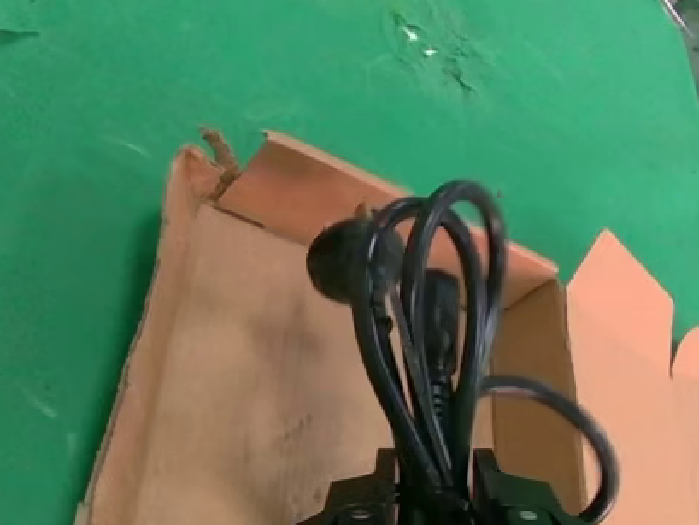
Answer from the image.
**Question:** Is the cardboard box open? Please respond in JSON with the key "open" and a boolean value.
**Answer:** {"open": true}

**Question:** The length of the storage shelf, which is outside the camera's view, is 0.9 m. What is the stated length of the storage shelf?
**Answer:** The stated length of the storage shelf is 0.9 m.

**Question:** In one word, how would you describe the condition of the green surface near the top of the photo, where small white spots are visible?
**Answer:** Damaged

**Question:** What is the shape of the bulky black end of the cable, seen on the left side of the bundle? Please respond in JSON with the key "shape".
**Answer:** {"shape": "rounded"}

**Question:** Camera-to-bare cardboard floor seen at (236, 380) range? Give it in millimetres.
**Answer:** approximately 282 mm

